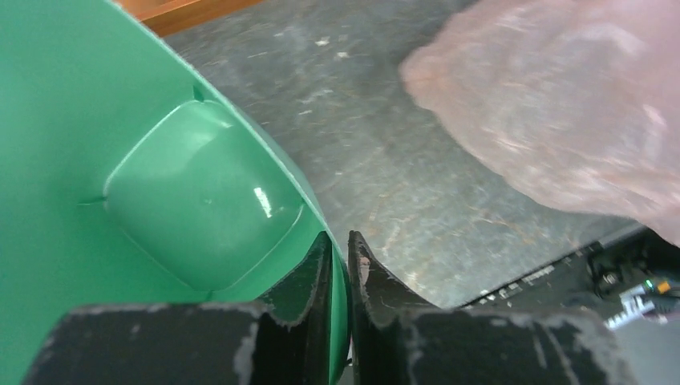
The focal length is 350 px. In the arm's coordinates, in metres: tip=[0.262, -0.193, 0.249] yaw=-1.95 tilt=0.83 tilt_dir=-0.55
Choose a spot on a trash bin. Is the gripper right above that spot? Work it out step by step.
Trash bin: at (204, 218)
Where the gripper would land: (303, 195)
Offset right in the image ~ -0.087 m
Offset up in the image ~ -0.011 m
Image right, in the arm's axes = (cos(yaw), sin(yaw)) = (cos(-1.95), sin(-1.95)) = (-0.370, -0.929)
Image up, in the arm's axes = (-sin(yaw), cos(yaw)) = (0.929, -0.370)
Move = offset right * image right + offset up * image up = -0.087 * (-0.370, -0.929) + (-0.011) * (0.929, -0.370) = (0.022, 0.085) m
New position = tip + move = (0.262, -0.193) + (0.022, 0.085) = (0.284, -0.108) m
Length of the move = sqrt(0.022**2 + 0.085**2) = 0.088 m
Lined up (within 0.02 m)? 0.088 >= 0.02, so no
